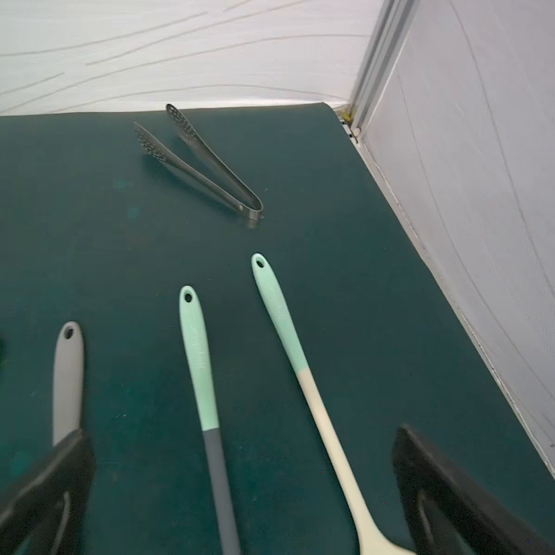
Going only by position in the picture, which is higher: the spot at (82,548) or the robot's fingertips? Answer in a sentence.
The robot's fingertips are higher in the picture.

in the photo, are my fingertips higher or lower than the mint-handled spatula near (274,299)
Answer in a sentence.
The fingertips are lower in the photo.

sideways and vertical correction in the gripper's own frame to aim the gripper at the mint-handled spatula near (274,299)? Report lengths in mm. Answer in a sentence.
In the gripper's frame, pointing the fingers straight at the mint-handled spatula near (274,299) calls for a shift of 31 millimetres to the right and 65 millimetres down.

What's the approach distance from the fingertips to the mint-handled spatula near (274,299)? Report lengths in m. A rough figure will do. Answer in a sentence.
In the pointing direction, the distance still to close between the jaws and the mint-handled spatula near (274,299) is 0.19 metres.

